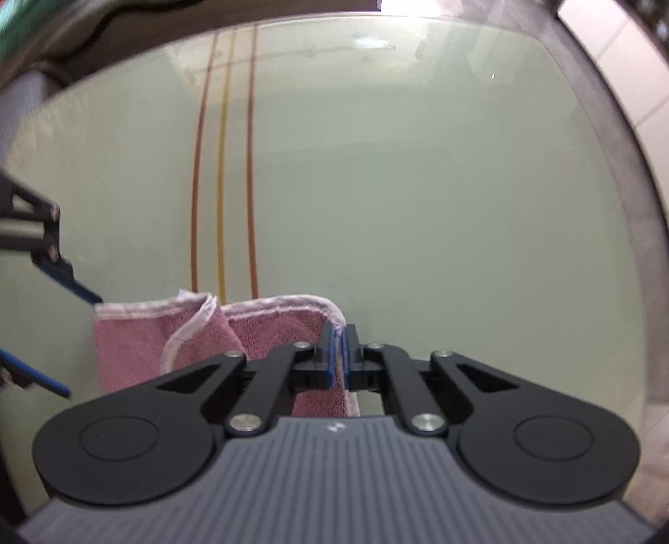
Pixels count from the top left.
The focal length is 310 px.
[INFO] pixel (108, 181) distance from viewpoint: 8.5in
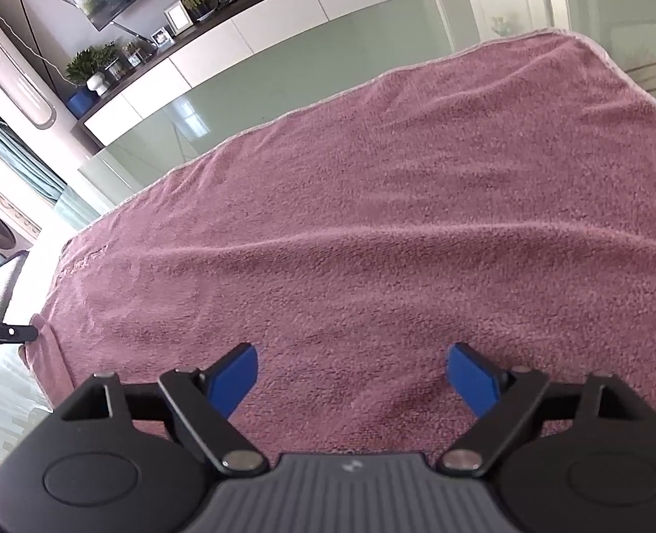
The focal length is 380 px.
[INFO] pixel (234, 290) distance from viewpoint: 9.2in
